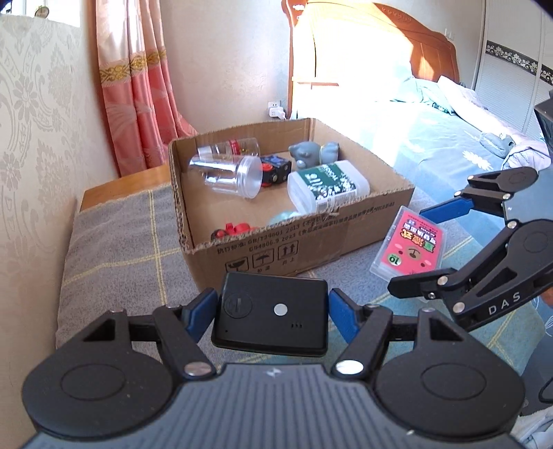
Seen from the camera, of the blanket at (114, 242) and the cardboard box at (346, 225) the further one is the blanket.
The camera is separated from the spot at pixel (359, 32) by 115.9cm.
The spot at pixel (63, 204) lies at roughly 31.6cm from the camera.
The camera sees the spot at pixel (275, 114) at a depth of 147.2cm.
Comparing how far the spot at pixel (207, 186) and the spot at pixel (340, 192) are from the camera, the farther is the spot at pixel (207, 186).
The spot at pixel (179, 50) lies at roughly 101.3cm from the camera.
